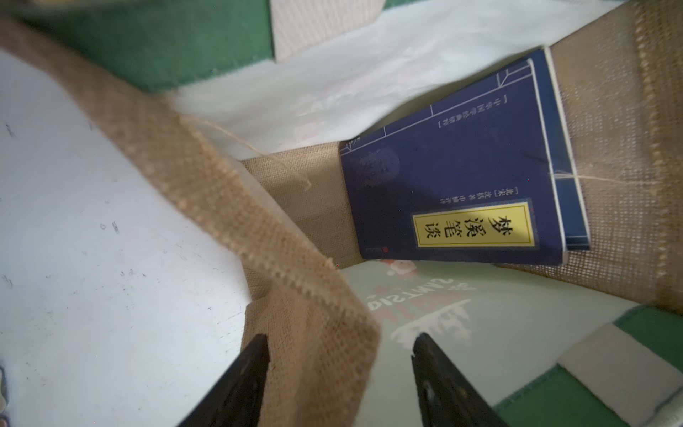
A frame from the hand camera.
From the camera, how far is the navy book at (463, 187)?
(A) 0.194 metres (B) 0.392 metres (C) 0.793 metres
(A)
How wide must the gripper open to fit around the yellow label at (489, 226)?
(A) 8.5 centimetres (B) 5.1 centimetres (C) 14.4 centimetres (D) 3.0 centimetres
(D)
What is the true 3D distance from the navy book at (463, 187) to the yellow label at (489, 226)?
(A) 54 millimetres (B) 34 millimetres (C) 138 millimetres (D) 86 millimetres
(B)
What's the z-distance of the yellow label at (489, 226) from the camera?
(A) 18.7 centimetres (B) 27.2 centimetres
(A)
